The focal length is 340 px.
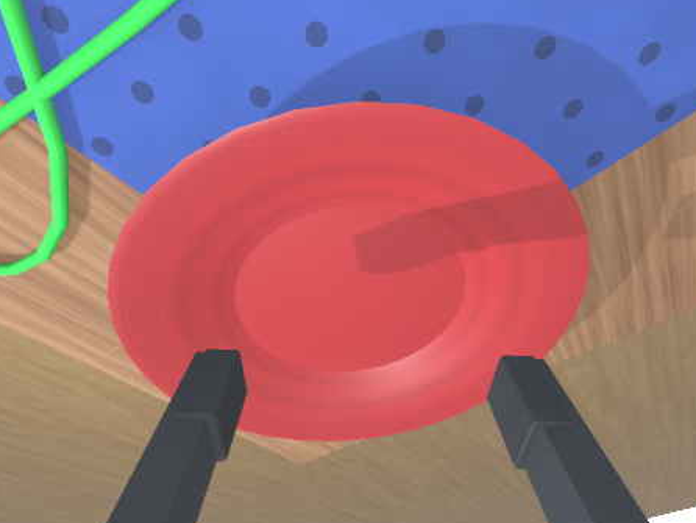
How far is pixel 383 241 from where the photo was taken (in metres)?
0.118

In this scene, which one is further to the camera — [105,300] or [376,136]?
[105,300]

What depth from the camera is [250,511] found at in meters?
2.141

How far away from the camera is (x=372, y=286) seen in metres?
0.131

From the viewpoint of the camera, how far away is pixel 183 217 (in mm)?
91

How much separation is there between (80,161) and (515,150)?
0.391 ft

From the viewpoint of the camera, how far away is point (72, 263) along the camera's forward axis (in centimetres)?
11.8

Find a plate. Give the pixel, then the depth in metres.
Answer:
(351,267), 0.124 metres

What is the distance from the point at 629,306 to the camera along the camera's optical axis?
0.526 ft

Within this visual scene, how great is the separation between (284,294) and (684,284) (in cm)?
17.4

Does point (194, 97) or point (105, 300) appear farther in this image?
point (105, 300)

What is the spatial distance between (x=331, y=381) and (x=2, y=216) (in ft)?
0.448

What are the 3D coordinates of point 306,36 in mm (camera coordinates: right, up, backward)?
(-10, 55, -81)

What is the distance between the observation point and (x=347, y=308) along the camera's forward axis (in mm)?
137

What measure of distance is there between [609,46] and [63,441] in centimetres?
201.9

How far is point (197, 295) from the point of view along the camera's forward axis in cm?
11.8

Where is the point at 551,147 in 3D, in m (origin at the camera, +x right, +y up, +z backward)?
(0.063, 0.035, -0.105)
